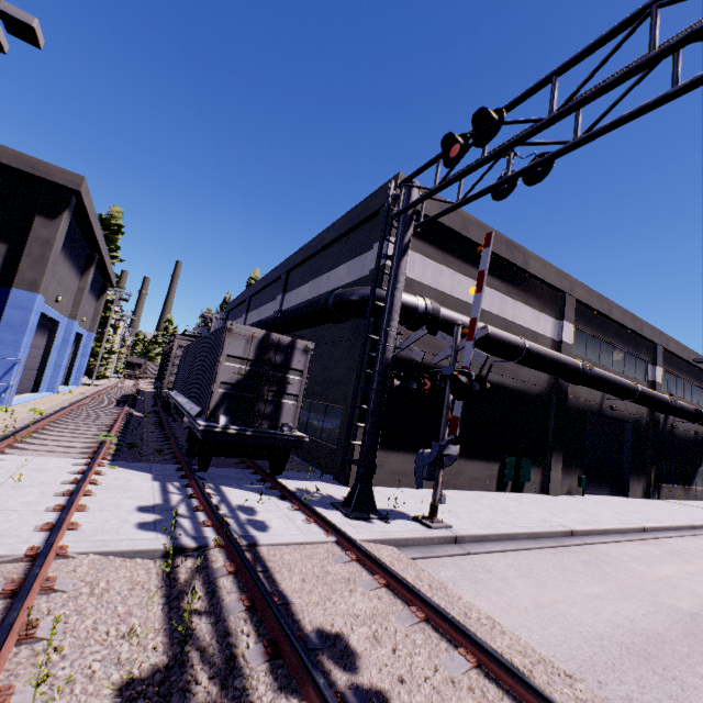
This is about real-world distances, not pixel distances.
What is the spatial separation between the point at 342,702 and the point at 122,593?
2855 millimetres

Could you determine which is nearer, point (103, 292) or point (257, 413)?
point (257, 413)

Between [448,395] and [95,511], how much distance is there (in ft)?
25.4

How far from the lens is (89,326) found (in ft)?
107

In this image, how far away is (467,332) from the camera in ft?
29.8

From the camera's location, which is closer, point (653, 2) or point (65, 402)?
point (653, 2)

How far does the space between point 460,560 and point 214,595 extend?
521 cm

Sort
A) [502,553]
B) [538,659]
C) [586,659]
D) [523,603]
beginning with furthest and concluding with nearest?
[502,553]
[523,603]
[586,659]
[538,659]

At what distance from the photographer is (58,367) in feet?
77.4

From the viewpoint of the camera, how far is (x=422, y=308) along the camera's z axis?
1117 centimetres

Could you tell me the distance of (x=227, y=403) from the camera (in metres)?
9.19

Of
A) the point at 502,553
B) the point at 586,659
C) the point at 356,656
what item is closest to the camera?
the point at 356,656

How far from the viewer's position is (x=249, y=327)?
955 cm

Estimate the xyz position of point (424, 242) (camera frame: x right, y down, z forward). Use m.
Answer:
(2.78, -4.16, 13.38)

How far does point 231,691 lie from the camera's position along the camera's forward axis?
3125 mm

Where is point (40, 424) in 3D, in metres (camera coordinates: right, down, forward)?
(-10.36, 2.43, 11.70)

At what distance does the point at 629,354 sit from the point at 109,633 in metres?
27.2

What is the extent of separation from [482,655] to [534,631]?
1856mm

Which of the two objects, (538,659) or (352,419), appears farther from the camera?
(352,419)

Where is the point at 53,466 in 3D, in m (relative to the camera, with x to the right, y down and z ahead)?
(-6.80, 2.62, 8.02)

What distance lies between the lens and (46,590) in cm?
385

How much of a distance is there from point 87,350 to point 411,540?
36.0 m

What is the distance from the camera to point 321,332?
1586 cm
